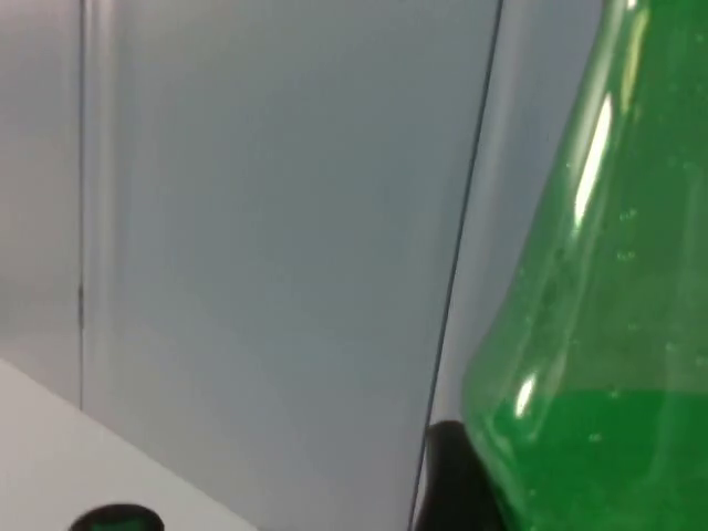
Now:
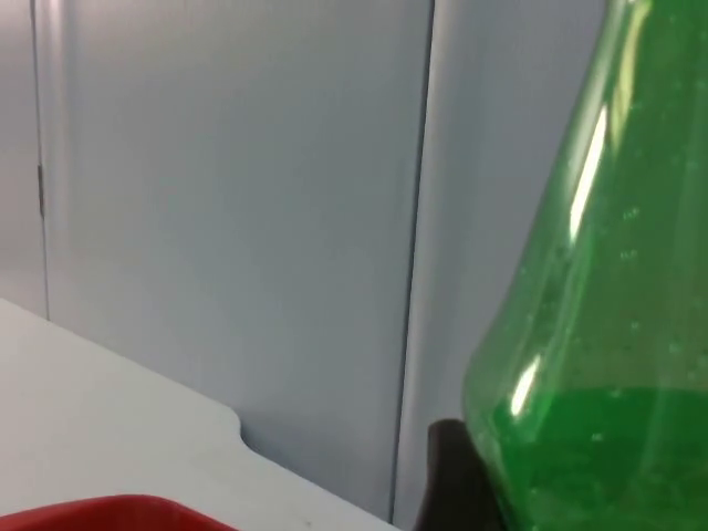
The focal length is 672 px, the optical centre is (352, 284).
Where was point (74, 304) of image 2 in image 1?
[110, 409]
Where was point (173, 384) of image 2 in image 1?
[202, 498]
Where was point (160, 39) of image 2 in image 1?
[215, 239]
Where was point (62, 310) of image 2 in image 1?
[97, 409]
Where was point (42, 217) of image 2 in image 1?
[83, 330]
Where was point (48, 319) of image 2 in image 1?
[82, 412]
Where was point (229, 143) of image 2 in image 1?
[272, 338]
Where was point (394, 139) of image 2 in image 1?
[413, 388]
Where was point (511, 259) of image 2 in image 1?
hidden
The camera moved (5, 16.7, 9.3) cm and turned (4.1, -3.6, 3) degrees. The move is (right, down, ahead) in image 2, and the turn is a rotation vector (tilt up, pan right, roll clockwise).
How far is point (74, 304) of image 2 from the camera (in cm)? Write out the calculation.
Same point in image 1: (110, 409)
Lens distortion: small
Without the rotation = (110, 409) rotated by (-4.1, 3.6, -3) degrees = (161, 468)
Shift in y = 468 - 304 = 164 px
Pixels from centre = 468 - 284 = 184 px
Depth = (focal length · move down - pixels from centre · move ahead) / shift = (672 · 16.7 - 184 · 9.3) / 164 = (11222.4 - 1711.2) / 164 = 9511.2 / 164 = 58.0 cm
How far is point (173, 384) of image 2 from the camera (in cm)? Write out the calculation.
Same point in image 1: (202, 498)
Lens distortion: small
Without the rotation = (202, 498) rotated by (-4.1, 3.6, -3) degrees = (255, 556)
Shift in y = 556 - 384 = 172 px
Pixels from centre = 556 - 284 = 272 px
Depth = (focal length · move down - pixels from centre · move ahead) / shift = (672 · 16.7 - 272 · 9.3) / 172 = (11222.4 - 2529.6) / 172 = 8692.8 / 172 = 50.5 cm
